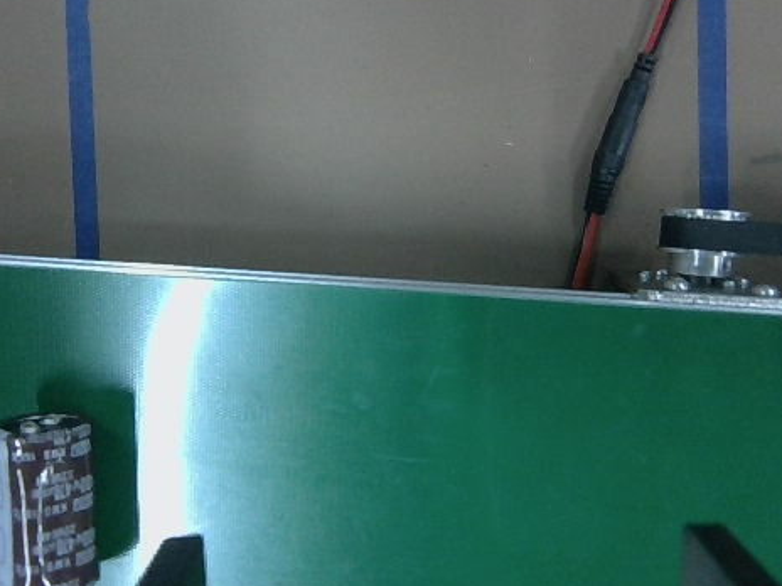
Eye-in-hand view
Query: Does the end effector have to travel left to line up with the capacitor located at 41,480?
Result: Yes.
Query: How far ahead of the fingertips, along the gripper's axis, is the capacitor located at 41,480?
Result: 77 millimeters.
